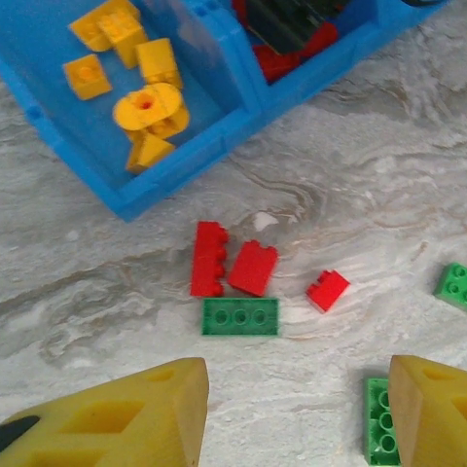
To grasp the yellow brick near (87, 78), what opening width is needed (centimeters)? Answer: About 3.4 cm.
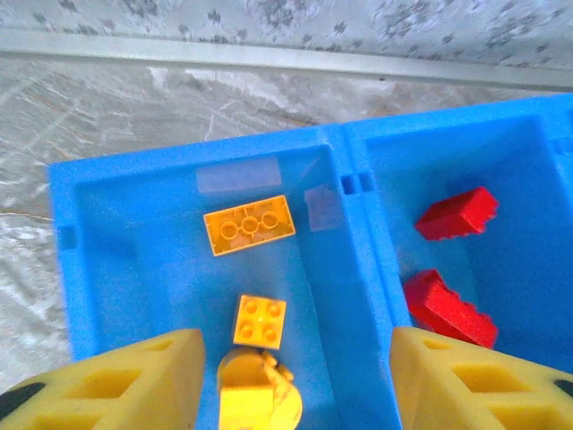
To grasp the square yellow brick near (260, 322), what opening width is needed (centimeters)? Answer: About 3.3 cm.
